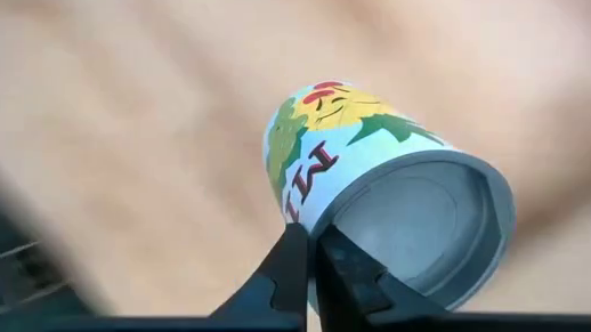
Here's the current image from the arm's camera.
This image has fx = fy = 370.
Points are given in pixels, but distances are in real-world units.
The direct distance between the point at [380, 55] and the point at [166, 322] works out to 28 cm.
The camera's distance to the point at [342, 289] comes out to 7 cm.
A string stretched from the point at [145, 30] to the point at [205, 244] would measure 18 cm.
In this photo, of the point at [179, 299] and the point at [166, 322], the one closer to the camera is the point at [166, 322].
From the lens, the point at [380, 55] is about 29 cm away.
The estimated depth of the point at [205, 244] from the camera is 31 cm.
The camera sees the point at [145, 30] at a depth of 29 cm.
Judging by eye, the point at [29, 105] is 30 cm from the camera.
